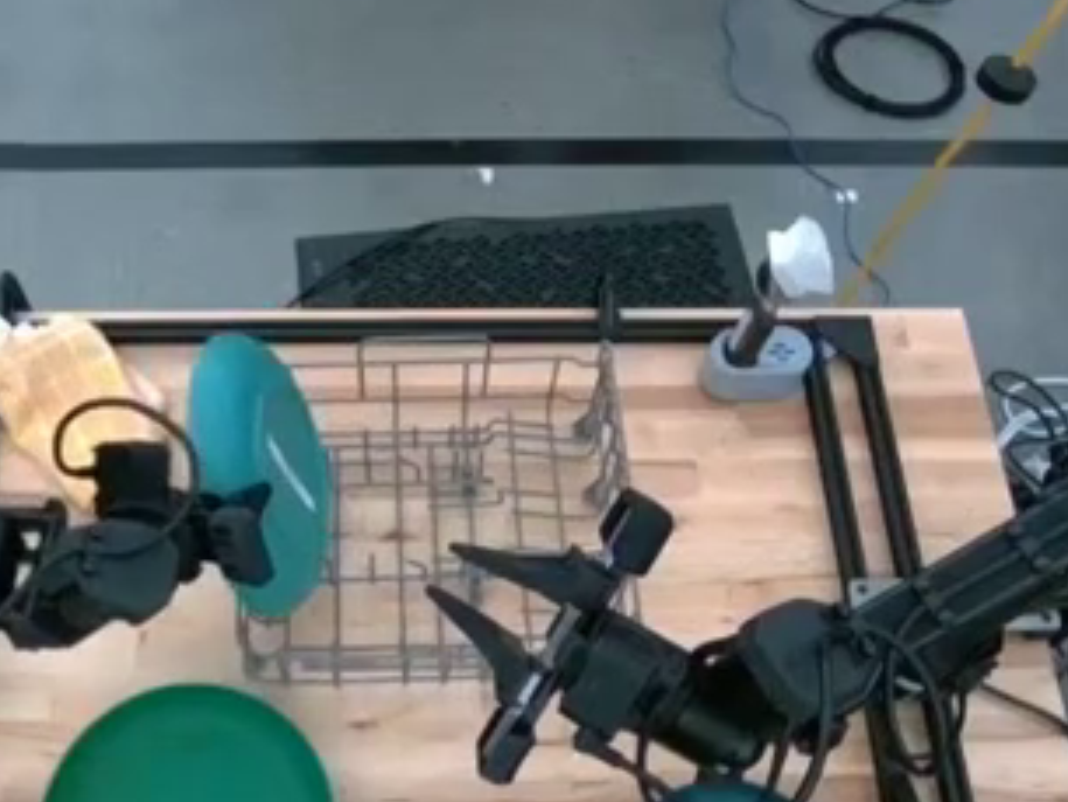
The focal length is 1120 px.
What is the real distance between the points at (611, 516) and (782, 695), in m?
0.146
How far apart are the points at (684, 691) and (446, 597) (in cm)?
14.3
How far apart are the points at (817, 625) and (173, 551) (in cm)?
43.5
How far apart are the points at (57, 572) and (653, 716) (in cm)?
37.0
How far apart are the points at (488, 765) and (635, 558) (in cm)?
14.3
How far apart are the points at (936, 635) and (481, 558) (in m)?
0.269
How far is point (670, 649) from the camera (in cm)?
63.4
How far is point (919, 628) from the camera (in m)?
0.651
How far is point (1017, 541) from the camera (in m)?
0.643
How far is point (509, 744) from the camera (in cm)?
62.8
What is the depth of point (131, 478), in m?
0.782
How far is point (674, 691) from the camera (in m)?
0.623
